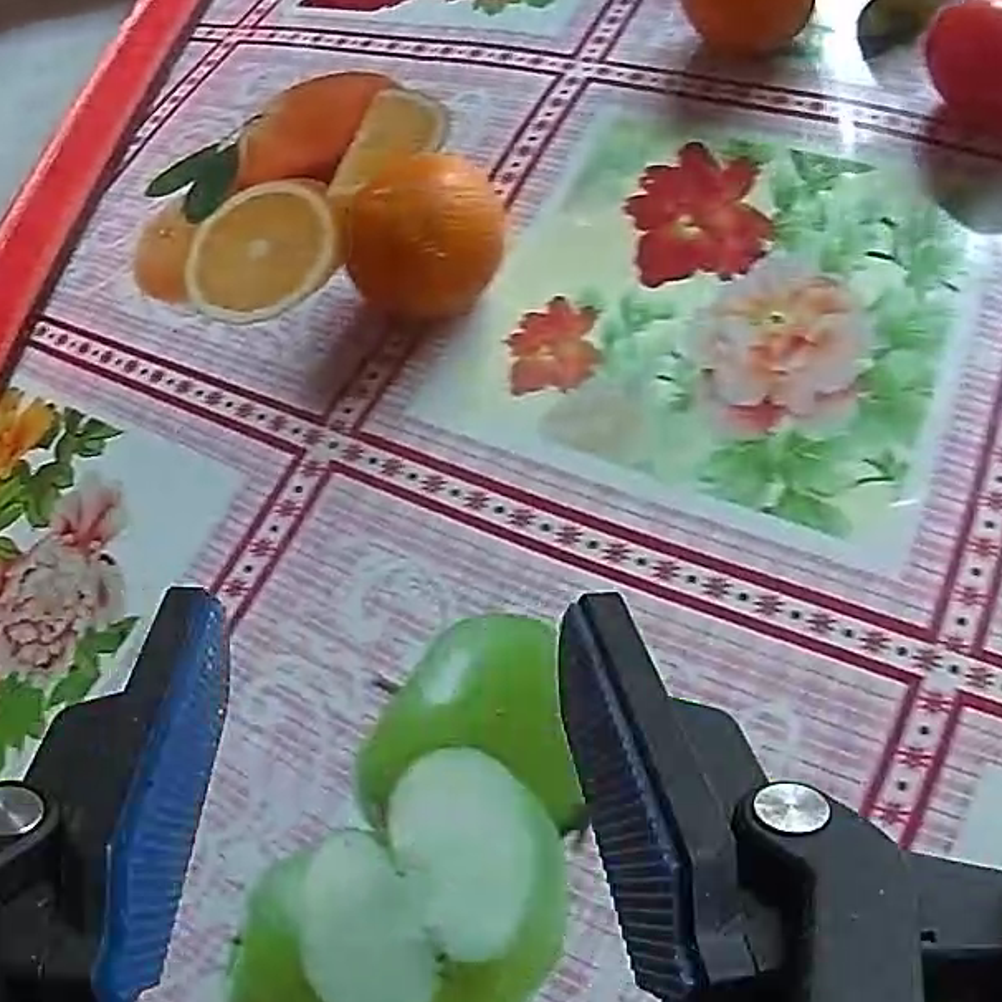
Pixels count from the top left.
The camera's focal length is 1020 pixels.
Operator: In the horizontal range covered by the tomato located at (994, 55) and the orange located at (424, 227), is the orange located at (424, 227) at the left or right end?
Robot: left
Operator: Which way, leftward or rightward in the camera's view, must the tomato located at (994, 55) be slid to knock into the orange located at (424, 227)?
Robot: leftward
